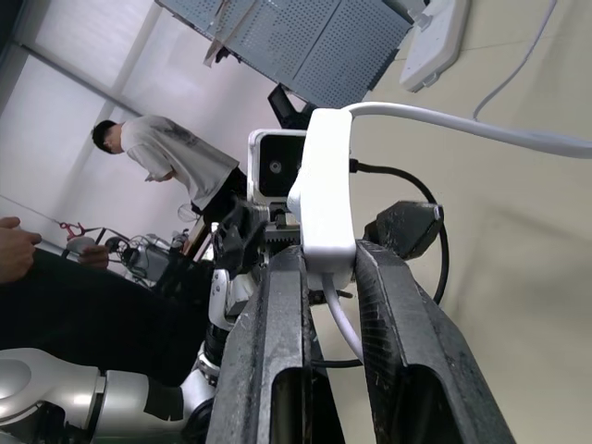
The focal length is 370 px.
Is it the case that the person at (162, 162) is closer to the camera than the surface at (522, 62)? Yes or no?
no
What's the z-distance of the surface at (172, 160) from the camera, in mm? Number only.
1720
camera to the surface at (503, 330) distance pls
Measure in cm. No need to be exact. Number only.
23
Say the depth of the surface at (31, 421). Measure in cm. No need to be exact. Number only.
30
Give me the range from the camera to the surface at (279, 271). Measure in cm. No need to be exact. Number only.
8
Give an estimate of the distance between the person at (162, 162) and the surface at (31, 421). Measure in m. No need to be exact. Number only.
1.53
